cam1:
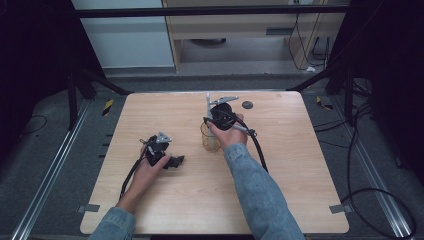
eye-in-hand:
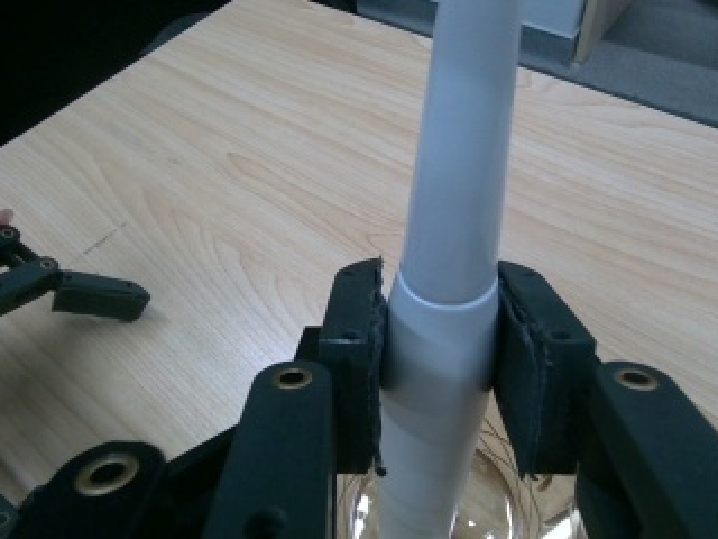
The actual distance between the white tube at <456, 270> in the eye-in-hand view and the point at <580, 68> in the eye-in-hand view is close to 139.0 centimeters.
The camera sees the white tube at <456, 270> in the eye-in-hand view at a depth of 8.0 centimeters.
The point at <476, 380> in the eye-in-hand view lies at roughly 9.0 centimeters from the camera.
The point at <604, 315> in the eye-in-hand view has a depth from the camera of 22.9 centimeters.
